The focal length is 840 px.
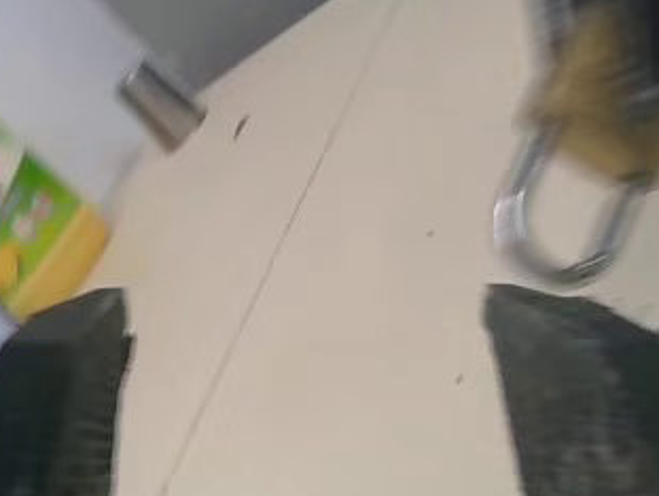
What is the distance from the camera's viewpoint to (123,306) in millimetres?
99

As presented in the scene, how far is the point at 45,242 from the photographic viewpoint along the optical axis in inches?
25.33

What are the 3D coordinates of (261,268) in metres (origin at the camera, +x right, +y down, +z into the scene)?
(-0.036, 0.010, 0.436)

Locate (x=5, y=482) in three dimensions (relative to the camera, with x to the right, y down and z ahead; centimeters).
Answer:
(-2.5, 1.8, 6.2)

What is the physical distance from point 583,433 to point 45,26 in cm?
84.4

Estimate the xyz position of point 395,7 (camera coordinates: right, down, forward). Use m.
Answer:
(0.052, -0.196, 0.686)

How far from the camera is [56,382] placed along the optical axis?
73mm

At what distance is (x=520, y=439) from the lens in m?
0.098

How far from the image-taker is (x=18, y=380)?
0.073 m

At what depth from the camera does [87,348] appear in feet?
0.263

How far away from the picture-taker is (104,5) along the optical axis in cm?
87.0

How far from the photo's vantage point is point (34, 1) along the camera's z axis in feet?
2.696

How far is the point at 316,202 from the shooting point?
1.454ft
